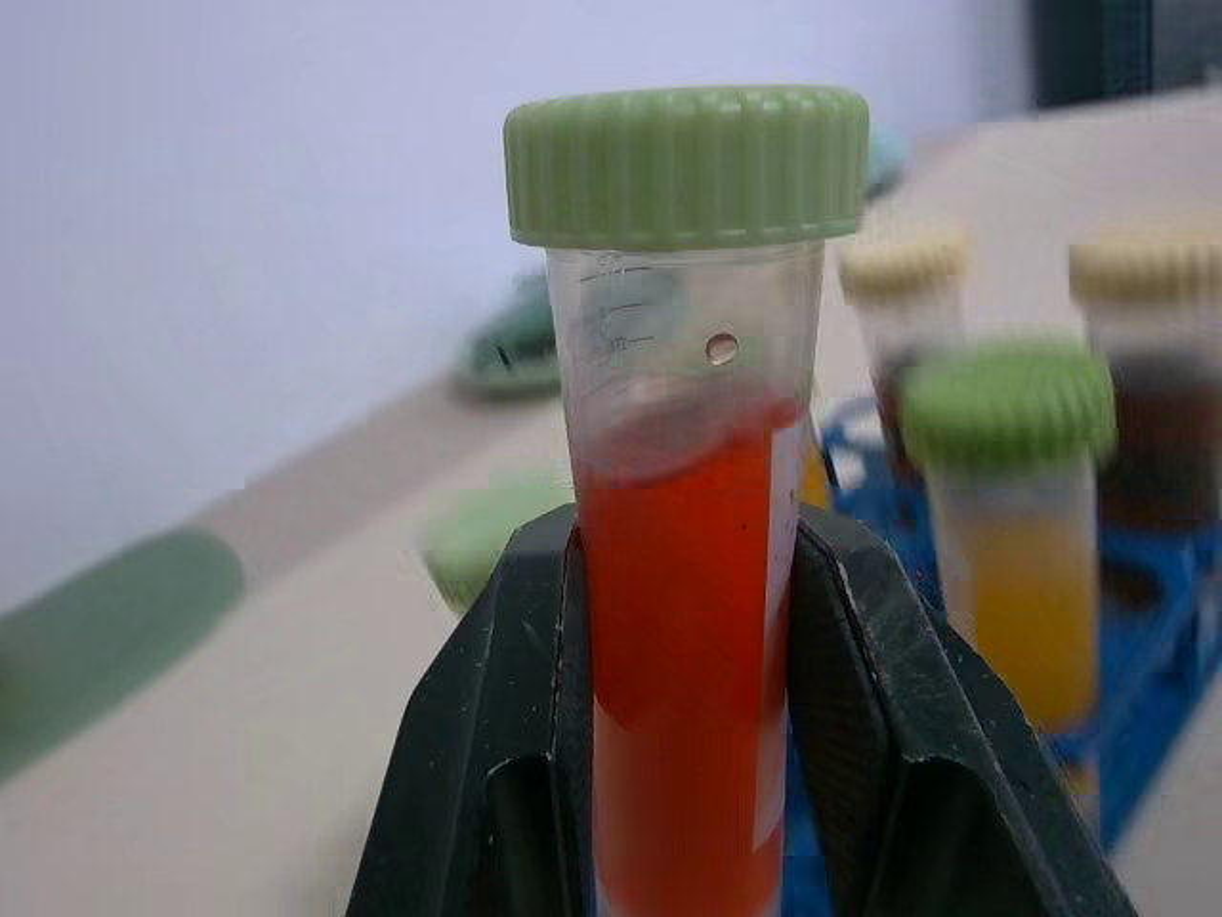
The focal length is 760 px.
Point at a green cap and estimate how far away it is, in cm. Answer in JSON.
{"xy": [718, 167], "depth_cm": 6.0}
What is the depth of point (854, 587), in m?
0.072
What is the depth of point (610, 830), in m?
0.095
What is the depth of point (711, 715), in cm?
8.3
